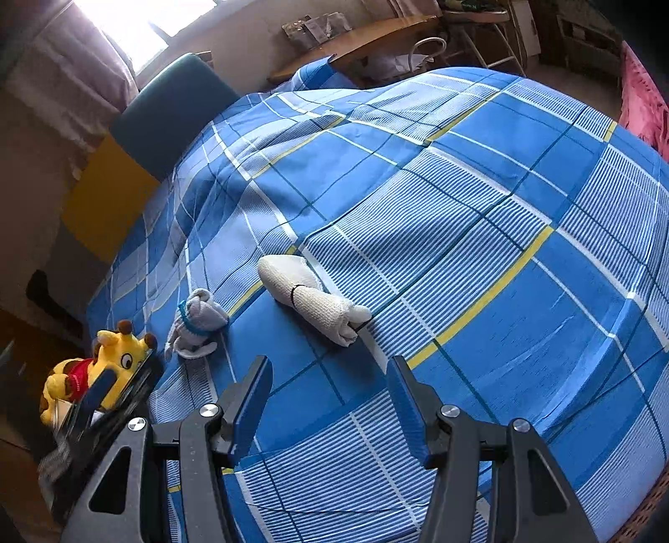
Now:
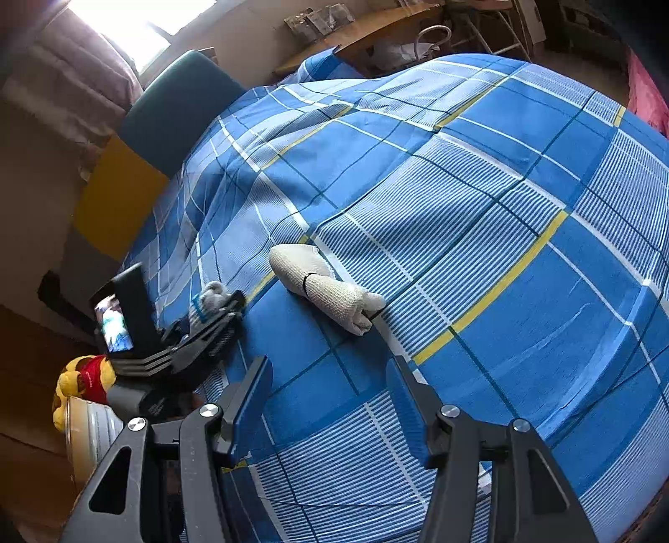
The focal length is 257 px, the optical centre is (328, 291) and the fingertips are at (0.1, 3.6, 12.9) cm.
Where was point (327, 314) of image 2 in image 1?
[313, 325]
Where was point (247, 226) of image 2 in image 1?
[236, 235]
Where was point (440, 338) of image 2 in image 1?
[424, 350]
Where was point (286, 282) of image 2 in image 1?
[273, 293]
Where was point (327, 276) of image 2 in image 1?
[314, 288]
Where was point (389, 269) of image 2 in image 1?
[375, 282]
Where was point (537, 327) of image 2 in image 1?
[519, 340]
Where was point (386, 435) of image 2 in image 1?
[372, 443]
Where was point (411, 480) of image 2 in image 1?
[396, 488]
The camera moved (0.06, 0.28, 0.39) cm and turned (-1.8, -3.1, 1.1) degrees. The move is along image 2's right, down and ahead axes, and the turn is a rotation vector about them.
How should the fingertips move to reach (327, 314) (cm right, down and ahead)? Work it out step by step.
Same point in image 1: (313, 325)
Lens distortion: small
Corrected for the turn = (313, 325) rotated by (1.8, 3.1, -1.1) degrees = (328, 317)
Parallax in y = 317 - 314 = 3 px, too small to triangulate
Depth by eye ≈ 17.8 cm
Right of the camera = (x - centre x) · depth / focal length = (327 - 328) · 17.8 / 257 = -0.1 cm
Down from the camera = (y - centre y) · depth / focal length = (314 - 291) · 17.8 / 257 = 1.6 cm
From the fingertips = (right, down, depth) - fingertips = (-0.1, 1.6, 17.8) - (0.1, 3.6, 12.9) = (-0.2, -2.0, 4.9) cm
If I closed now, would that point be between the fingertips? no
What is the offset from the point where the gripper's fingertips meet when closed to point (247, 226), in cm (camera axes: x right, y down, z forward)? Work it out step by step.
Same point in image 1: (236, 235)
Lens distortion: small
Corrected for the turn = (236, 235) rotated by (1.8, 3.1, -1.1) degrees = (250, 229)
Parallax in x = 250 - 247 = 3 px, too small to triangulate
Depth by eye ≈ 32.5 cm
Right of the camera ≈ -10.9 cm
Down from the camera ≈ -8.7 cm
From the fingertips = (right, down, depth) - fingertips = (-10.9, -8.7, 32.5) - (0.1, 3.6, 12.9) = (-11.0, -12.3, 19.6) cm
If I closed now, would that point be between the fingertips? no
